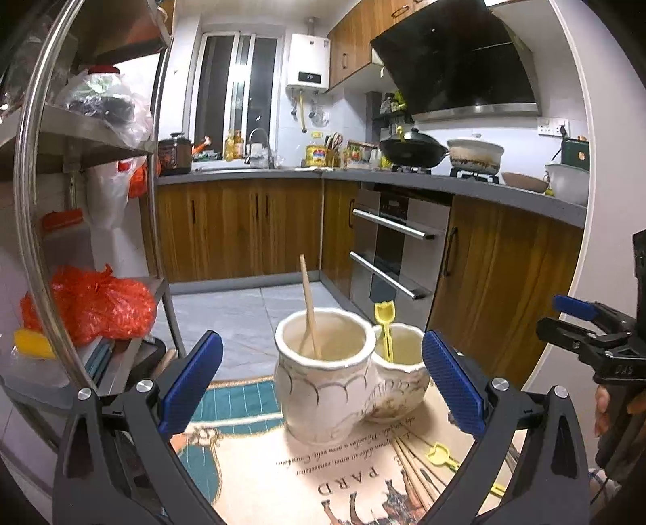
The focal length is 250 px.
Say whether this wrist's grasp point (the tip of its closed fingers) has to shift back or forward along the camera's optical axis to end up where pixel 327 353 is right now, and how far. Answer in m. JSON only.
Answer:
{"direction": "forward", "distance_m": 0.103}

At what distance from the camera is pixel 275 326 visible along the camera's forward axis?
1290mm

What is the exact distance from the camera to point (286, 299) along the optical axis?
1559mm

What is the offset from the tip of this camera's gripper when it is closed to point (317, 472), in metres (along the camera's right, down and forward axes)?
(-0.002, 0.170, 0.051)

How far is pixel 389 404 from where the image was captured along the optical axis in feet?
0.703

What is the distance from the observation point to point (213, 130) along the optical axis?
5.809ft

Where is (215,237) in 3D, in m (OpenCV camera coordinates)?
(-0.653, -0.171, 1.460)

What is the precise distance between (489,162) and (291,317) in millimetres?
915

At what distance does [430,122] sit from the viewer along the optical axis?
1.270 meters

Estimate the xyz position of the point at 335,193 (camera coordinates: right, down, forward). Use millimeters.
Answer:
(91, -420, 1427)

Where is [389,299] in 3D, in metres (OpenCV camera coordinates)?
(0.289, 0.144, 1.002)

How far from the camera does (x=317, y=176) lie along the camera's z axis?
1517 mm

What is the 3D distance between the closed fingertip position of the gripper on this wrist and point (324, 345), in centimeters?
11.2

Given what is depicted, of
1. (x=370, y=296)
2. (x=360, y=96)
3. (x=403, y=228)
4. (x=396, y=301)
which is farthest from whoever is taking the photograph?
(x=360, y=96)

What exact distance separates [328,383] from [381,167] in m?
1.767

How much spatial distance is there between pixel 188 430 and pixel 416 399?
0.254 metres

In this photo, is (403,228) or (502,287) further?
(403,228)

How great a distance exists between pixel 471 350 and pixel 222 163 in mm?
2026

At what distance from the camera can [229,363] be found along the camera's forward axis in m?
0.990

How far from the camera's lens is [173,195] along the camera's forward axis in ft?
4.184

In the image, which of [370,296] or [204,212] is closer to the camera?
[370,296]

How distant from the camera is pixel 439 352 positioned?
0.089 metres

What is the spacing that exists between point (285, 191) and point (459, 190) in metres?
1.142

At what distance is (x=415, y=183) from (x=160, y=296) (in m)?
0.878

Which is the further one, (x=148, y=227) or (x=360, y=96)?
(x=360, y=96)

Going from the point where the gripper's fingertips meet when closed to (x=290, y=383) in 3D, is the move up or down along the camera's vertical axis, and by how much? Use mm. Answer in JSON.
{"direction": "down", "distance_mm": 60}

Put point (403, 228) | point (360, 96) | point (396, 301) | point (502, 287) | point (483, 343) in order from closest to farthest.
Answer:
point (502, 287) → point (483, 343) → point (403, 228) → point (396, 301) → point (360, 96)
